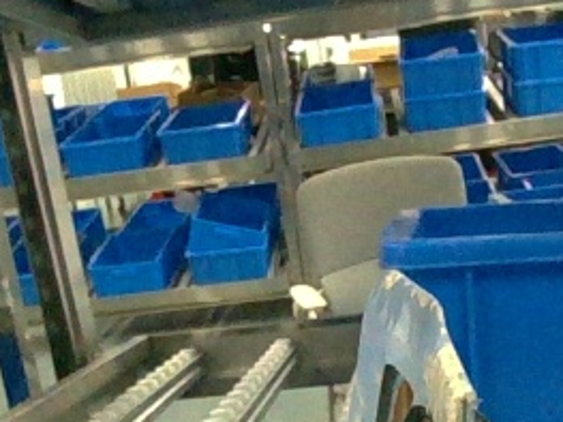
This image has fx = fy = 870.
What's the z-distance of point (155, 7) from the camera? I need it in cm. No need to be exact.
117 centimetres.
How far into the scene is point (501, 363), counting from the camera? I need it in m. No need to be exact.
0.47 metres.
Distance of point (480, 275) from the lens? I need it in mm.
462 millimetres.
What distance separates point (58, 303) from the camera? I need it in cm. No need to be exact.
112 centimetres.
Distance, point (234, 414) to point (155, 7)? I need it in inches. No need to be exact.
22 inches.
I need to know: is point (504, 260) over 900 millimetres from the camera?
No.
